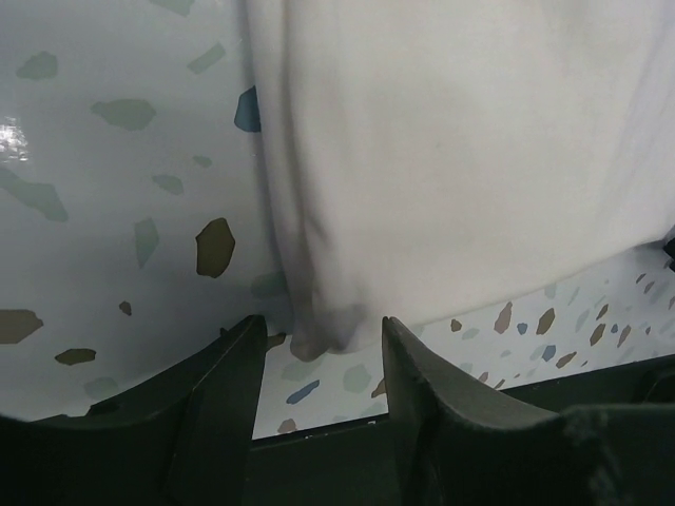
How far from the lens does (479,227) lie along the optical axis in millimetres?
164

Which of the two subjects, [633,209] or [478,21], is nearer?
[478,21]

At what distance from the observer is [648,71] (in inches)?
6.94

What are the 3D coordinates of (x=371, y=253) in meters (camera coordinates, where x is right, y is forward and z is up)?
(0.010, 0.146, 0.001)

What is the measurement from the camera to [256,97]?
116 millimetres

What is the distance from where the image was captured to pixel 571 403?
0.307m

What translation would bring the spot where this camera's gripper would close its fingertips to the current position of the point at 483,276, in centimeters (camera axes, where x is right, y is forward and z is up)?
(6.7, 2.7, 1.6)

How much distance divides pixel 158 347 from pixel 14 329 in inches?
1.55

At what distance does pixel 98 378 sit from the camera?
132mm

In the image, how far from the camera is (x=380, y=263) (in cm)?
15.0

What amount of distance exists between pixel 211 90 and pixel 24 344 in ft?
0.295

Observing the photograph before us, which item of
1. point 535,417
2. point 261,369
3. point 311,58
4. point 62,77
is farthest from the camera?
point 261,369

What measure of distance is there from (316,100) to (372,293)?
70mm

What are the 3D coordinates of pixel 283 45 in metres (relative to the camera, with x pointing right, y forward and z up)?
(-0.017, 0.113, 0.058)

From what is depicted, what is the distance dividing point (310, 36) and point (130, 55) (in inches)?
1.83

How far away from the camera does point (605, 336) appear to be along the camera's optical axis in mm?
293

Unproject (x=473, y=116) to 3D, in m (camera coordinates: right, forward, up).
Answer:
(0.045, 0.144, 0.049)

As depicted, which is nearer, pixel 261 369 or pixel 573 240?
pixel 261 369

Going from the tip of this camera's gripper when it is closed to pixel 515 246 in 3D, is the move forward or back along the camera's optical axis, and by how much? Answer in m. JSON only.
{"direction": "forward", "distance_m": 0.028}

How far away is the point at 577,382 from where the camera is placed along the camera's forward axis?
11.85 inches

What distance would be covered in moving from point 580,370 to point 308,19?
300mm

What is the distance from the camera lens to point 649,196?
21.9 centimetres

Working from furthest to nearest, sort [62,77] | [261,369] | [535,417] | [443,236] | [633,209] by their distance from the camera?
[633,209] → [443,236] → [261,369] → [62,77] → [535,417]

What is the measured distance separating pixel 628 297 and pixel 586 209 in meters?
0.131

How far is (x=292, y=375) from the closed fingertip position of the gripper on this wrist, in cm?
3.6

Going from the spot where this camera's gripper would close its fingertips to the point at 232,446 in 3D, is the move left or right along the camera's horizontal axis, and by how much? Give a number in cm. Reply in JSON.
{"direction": "left", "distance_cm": 2.0}
